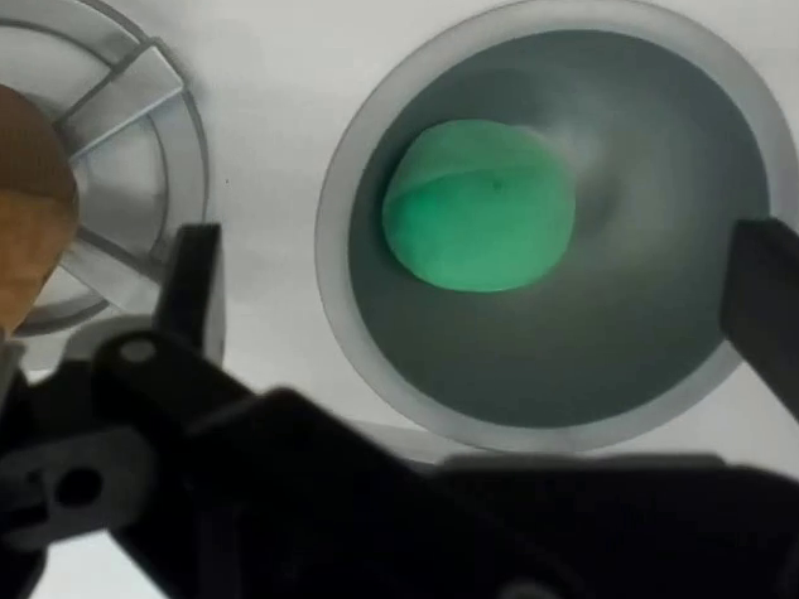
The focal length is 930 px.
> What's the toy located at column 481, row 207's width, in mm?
66
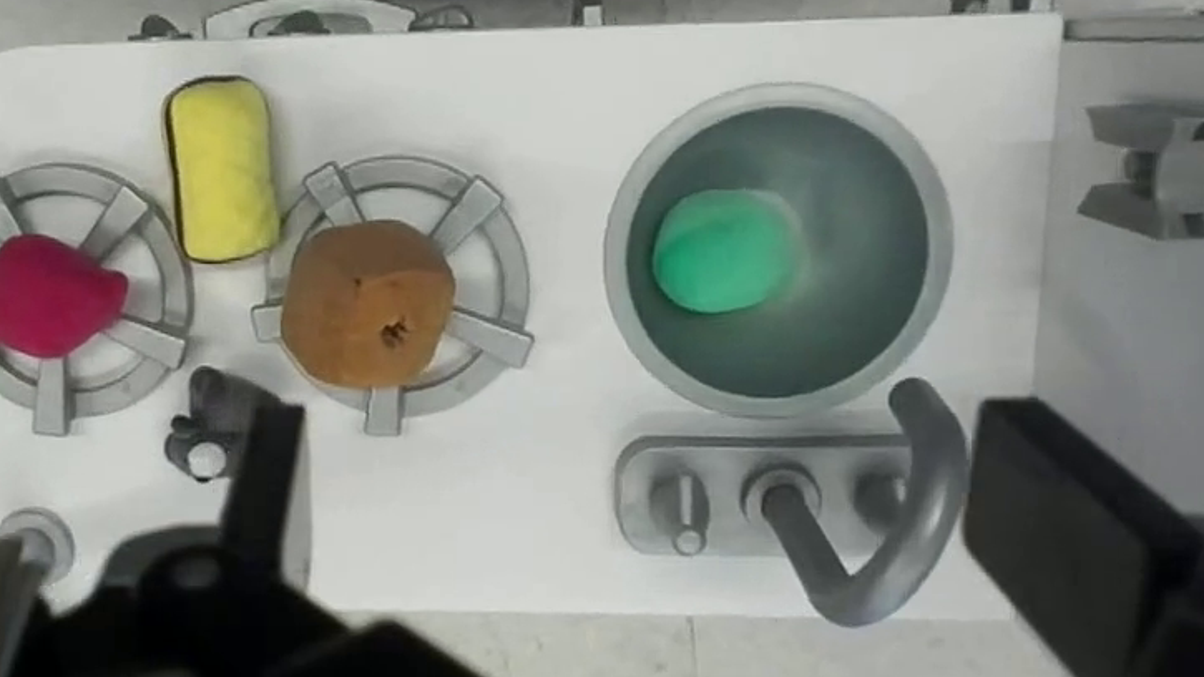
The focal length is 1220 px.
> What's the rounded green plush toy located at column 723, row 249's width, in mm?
71
